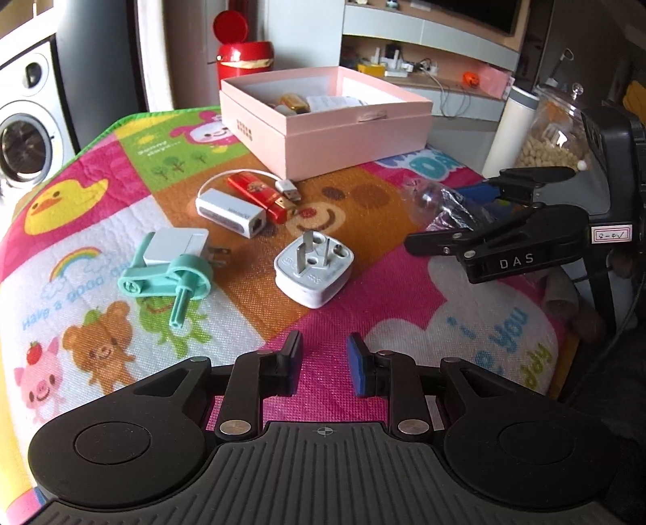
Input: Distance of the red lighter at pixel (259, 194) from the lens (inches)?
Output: 9.8
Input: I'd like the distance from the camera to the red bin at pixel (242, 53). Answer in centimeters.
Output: 97.0
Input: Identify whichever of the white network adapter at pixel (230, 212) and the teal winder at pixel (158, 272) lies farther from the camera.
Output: white network adapter
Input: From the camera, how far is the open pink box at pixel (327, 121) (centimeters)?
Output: 25.4
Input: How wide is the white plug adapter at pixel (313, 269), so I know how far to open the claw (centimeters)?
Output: 4.3
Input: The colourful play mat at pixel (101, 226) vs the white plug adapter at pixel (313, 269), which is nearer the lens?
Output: white plug adapter
